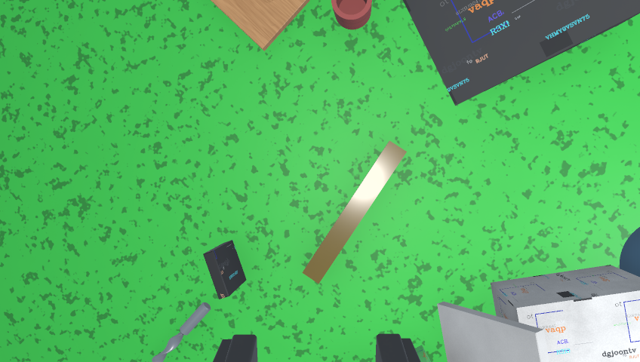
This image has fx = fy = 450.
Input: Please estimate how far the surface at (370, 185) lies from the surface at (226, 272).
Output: 5.7 inches
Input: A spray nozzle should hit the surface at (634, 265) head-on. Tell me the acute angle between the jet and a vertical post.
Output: 88°
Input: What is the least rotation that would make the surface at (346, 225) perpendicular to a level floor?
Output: 90°
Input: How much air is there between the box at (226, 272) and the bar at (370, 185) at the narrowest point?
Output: 2.3 inches
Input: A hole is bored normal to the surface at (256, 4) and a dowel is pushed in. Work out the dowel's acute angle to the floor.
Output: 90°
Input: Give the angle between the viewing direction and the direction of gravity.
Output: 7°
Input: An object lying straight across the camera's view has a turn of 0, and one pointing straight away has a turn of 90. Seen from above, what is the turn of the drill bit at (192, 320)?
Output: 48°
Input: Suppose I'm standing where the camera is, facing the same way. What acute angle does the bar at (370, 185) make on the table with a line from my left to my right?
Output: 57°
